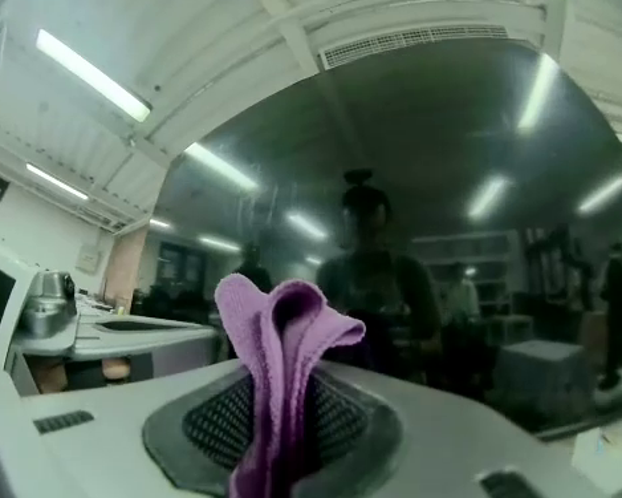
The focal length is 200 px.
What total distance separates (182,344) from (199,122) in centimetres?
232.1

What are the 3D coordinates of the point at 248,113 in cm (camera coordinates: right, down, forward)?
(-16.9, -40.1, 51.2)

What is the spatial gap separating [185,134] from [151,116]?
41.3 cm

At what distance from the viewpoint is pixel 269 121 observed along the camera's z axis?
1.492 feet

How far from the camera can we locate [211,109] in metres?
1.559

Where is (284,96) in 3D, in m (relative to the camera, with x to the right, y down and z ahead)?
(-0.057, -0.406, 0.463)

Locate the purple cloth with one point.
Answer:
(280, 379)

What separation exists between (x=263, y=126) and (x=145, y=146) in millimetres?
2370

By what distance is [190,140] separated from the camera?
1.865m

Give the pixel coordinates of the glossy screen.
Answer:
(446, 194)

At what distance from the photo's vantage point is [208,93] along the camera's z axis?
4.601 ft

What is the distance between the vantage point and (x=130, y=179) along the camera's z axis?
2.359m

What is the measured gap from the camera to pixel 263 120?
0.470 m

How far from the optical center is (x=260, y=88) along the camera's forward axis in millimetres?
1419

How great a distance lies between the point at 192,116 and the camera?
1.594 metres
